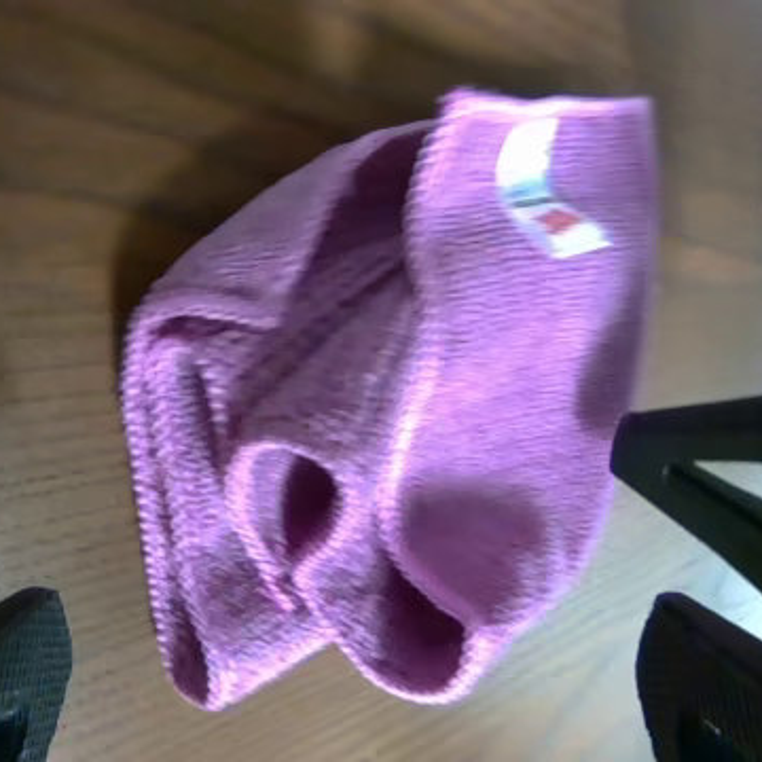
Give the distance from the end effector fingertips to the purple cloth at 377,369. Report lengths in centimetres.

approximately 4.9 cm

